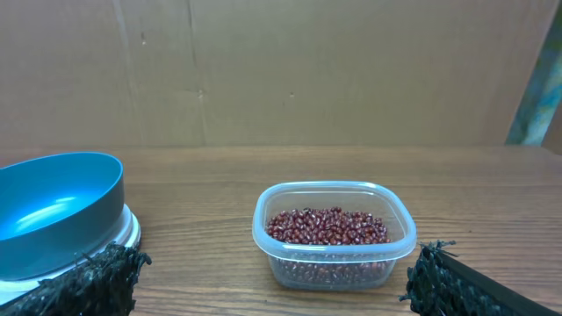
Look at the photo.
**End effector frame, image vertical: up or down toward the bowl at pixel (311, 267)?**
down

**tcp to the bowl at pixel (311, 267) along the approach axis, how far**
12.6 centimeters

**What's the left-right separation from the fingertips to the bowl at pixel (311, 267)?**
right 3.0 centimeters

